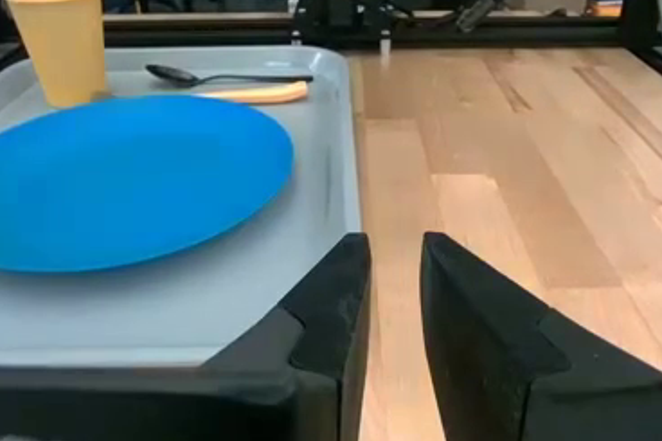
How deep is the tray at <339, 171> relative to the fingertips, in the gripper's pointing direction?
approx. 0.299 m
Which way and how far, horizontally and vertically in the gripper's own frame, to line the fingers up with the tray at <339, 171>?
left 0.012 m and down 0.098 m
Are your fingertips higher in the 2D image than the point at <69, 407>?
yes
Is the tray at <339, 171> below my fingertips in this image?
no
